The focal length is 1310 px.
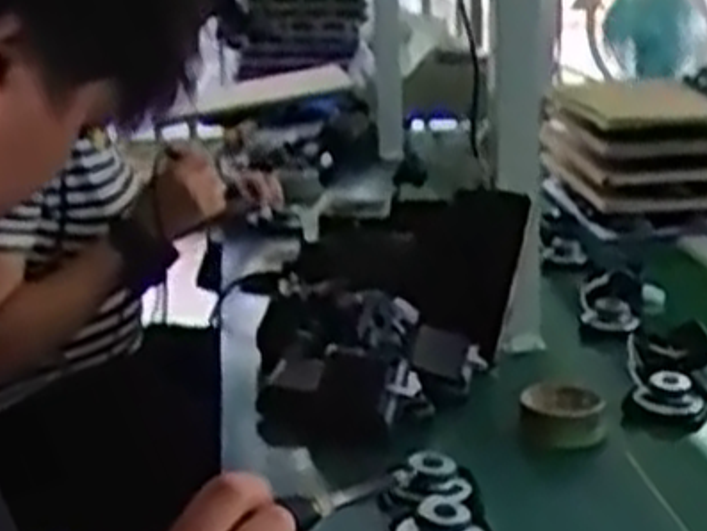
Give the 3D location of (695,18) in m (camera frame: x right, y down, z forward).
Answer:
(0.505, -0.365, 1.897)

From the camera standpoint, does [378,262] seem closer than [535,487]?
No

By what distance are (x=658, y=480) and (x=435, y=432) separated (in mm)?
196

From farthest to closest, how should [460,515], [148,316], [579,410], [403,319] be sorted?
[148,316] → [403,319] → [579,410] → [460,515]

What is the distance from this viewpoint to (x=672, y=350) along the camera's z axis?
44.48 inches

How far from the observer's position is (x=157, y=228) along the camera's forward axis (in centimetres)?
161.0

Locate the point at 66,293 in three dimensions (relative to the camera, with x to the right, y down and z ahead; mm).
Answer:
(-359, 34, 1678)

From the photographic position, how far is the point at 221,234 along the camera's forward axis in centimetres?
169.6

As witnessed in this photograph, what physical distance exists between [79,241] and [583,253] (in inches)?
25.52

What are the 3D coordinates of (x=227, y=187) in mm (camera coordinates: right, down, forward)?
(-158, -98, 1662)

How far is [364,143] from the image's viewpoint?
6.991 feet

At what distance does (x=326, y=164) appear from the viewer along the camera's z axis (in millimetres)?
2039

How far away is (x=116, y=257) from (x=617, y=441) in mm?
879

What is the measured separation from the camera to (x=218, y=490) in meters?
0.633

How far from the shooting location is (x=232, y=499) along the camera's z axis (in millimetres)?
633

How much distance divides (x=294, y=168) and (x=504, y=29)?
0.911 metres

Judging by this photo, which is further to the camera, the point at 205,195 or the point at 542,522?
the point at 205,195

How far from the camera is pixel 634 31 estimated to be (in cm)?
189.7

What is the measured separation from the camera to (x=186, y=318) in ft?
6.288

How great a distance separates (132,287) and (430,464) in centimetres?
91.4

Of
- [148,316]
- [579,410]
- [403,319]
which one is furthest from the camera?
[148,316]

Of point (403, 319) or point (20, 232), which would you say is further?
point (20, 232)

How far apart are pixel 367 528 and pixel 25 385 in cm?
98.8
